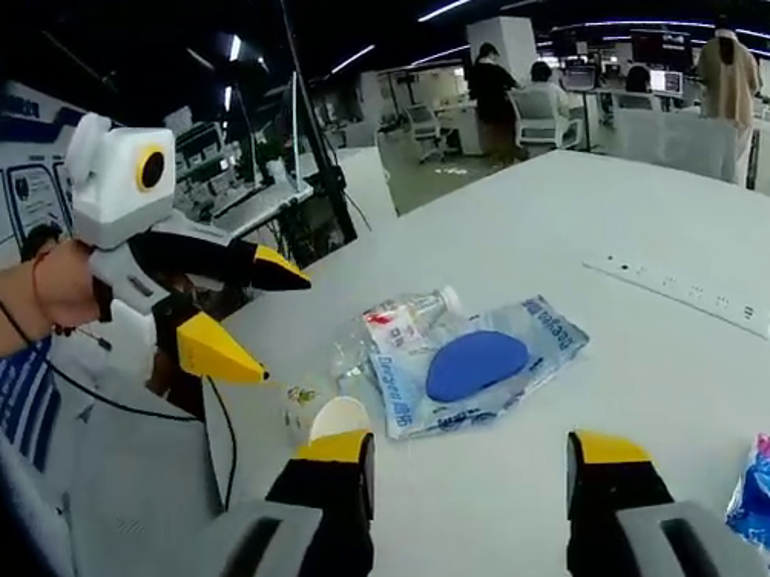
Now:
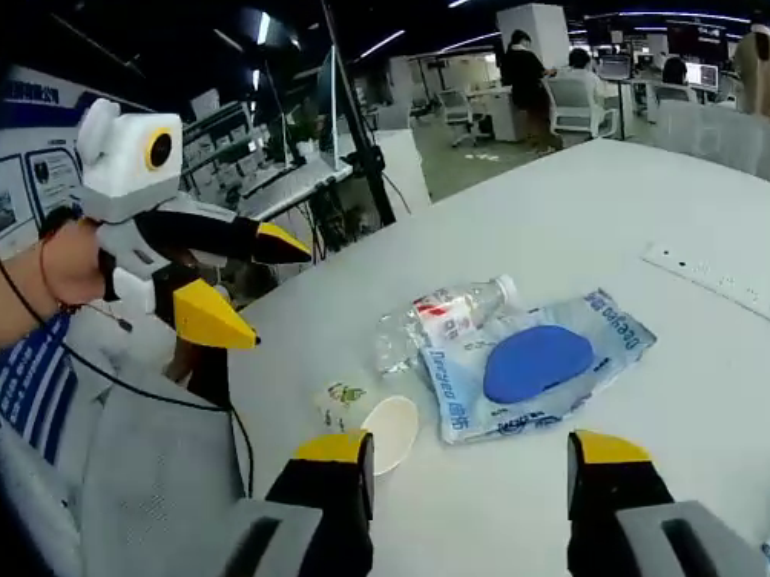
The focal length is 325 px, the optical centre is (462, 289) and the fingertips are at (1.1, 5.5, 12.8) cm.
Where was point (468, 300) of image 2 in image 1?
[411, 308]
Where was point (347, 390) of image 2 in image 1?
[303, 392]
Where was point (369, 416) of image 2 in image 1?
[318, 415]
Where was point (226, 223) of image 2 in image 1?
[221, 246]
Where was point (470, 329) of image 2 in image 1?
[415, 336]
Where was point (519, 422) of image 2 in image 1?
[457, 419]
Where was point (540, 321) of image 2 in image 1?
[480, 327]
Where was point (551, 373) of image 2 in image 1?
[488, 373]
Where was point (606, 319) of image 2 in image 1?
[541, 323]
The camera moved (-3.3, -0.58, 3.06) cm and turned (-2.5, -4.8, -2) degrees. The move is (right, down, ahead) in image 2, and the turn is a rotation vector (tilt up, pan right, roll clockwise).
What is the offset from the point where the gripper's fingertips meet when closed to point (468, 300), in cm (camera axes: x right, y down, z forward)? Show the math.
Same point in image 1: (411, 308)
Lens distortion: small
Without the rotation = (411, 308) rotated by (2.5, 4.8, 2) degrees = (438, 292)
Shift in x = 438 - 468 = -30 px
Pixels from centre = 438 - 462 = -24 px
Depth = (focal length * move right - pixels from centre * move ahead) / shift = (325 * (-3.3) - (-24) * 3.06) / (-30) = (-1072.5 - (-73.44)) / (-30) = -999.06 / (-30) = 33.3 cm
Right of the camera = (x - centre x) * depth / focal length = (468 - 462) * 33.3 / 325 = 0.6 cm
Down from the camera = (y - centre y) * depth / focal length = (300 - 289) * 33.3 / 325 = 1.1 cm
Offset = (right, down, depth) - fingertips = (0.6, 1.1, 33.3) - (1.1, 5.5, 12.8) = (-0.5, -4.4, 20.5) cm
Between the fingers? no
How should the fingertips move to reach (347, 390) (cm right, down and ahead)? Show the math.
Same point in image 1: (303, 392)
Lens distortion: too large to triangulate
Depth by eye ~ 25.7 cm
Right of the camera ~ -9.9 cm
Down from the camera ~ 8.7 cm
Offset = (right, down, depth) - fingertips = (-9.9, 8.7, 25.7) - (1.1, 5.5, 12.8) = (-11.0, 3.2, 12.9) cm
Between the fingers? no
